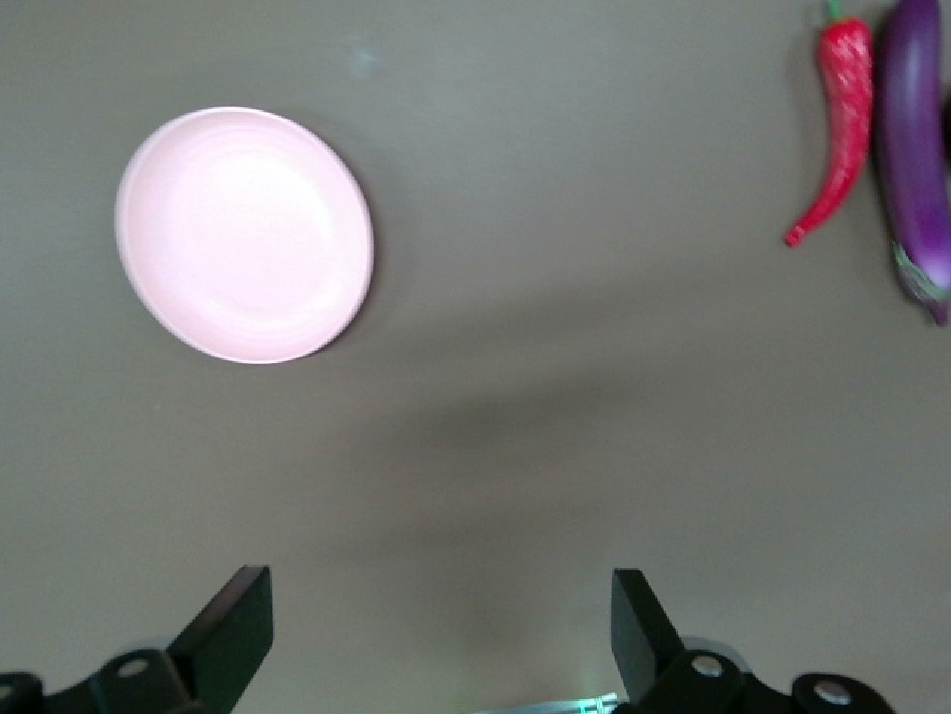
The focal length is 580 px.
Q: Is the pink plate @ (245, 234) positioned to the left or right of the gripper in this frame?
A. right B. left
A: B
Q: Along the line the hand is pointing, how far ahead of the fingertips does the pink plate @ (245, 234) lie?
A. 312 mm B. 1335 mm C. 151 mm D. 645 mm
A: A
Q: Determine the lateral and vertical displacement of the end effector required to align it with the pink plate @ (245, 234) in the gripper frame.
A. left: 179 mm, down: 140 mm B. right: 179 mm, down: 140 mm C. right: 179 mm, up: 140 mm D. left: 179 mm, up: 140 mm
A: D
